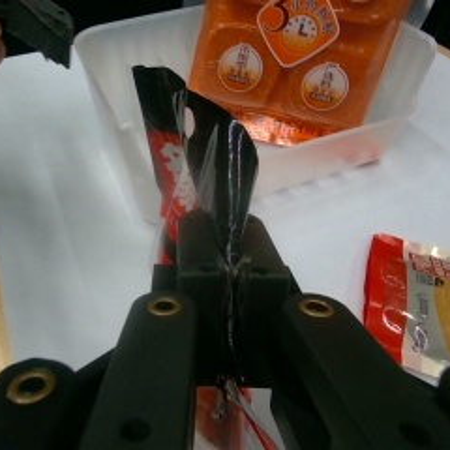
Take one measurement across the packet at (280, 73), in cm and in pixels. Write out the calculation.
Actual size ≈ 14.8 cm
Endpoints: (192, 73), (381, 73)
Size in the image = 381 − 192 = 189 px
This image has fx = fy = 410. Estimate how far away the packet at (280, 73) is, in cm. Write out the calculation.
Depth = focal length × actual size ÷ size in the image = 410 × 14.8 ÷ 189 = 32.1 cm
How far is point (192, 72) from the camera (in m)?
0.350
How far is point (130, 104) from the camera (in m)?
0.360
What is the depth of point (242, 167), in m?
0.091
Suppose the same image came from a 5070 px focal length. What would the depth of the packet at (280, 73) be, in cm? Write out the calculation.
Depth = focal length × actual size ÷ size in the image = 5070 × 14.8 ÷ 189 = 397.0 cm
